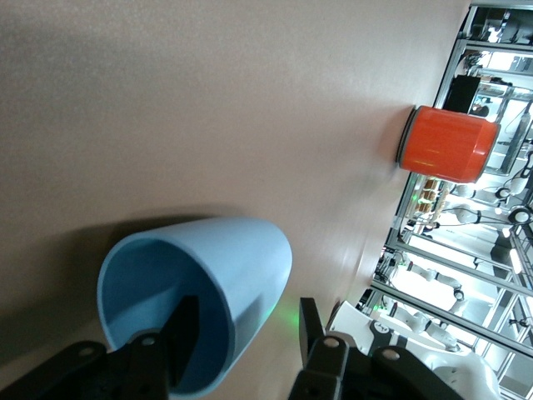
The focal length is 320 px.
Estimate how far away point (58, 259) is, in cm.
13.6
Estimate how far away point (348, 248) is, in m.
0.73
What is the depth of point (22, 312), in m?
0.13
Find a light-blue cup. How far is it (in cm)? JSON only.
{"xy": [230, 262], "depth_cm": 14.5}
